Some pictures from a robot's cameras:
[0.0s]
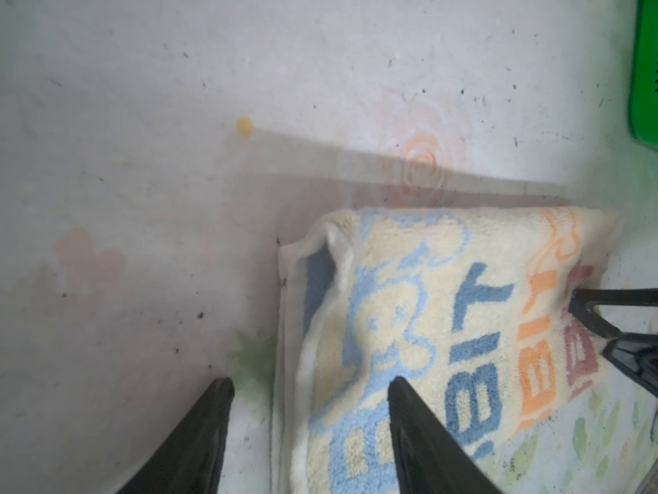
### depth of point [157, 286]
8.3 centimeters

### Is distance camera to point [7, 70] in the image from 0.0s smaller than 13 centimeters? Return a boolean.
True

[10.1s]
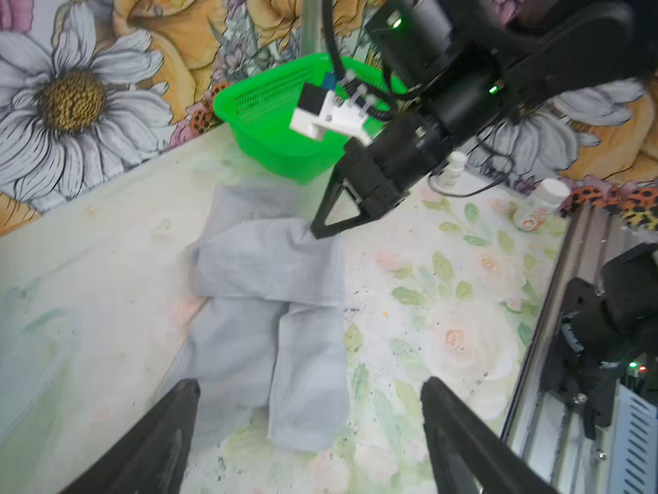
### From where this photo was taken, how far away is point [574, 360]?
38.7 centimeters

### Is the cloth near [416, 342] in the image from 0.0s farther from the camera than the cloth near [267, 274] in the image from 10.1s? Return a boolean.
False

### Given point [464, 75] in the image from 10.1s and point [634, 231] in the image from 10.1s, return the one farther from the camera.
Point [634, 231] in the image from 10.1s

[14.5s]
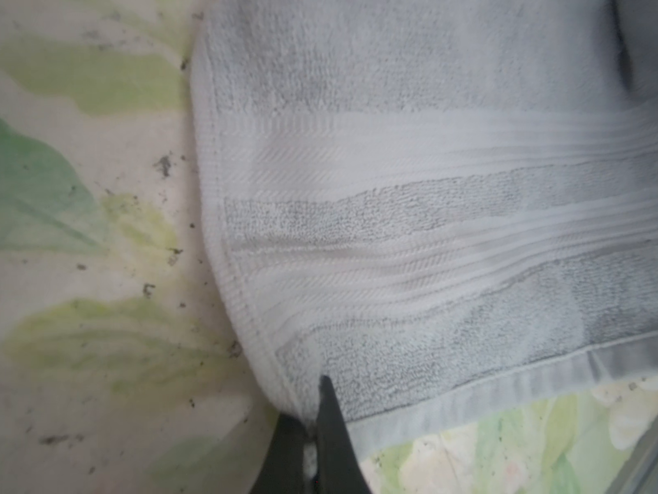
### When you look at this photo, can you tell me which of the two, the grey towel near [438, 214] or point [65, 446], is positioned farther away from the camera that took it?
The grey towel near [438, 214]

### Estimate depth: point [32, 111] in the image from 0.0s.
6.4 centimeters

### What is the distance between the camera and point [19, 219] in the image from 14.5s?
6.7 centimeters

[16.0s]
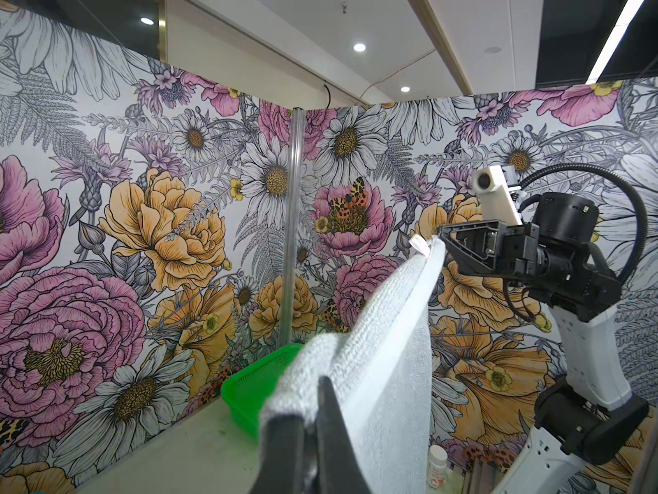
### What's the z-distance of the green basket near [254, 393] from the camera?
93.0 centimeters

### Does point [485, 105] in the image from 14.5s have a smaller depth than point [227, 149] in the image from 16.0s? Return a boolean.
True

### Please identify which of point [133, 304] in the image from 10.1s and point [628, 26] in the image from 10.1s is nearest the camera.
Point [628, 26] in the image from 10.1s

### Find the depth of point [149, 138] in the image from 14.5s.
7.8 centimeters

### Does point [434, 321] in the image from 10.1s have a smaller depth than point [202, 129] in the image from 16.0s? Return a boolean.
True

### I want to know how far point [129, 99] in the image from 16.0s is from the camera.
58.9 centimeters

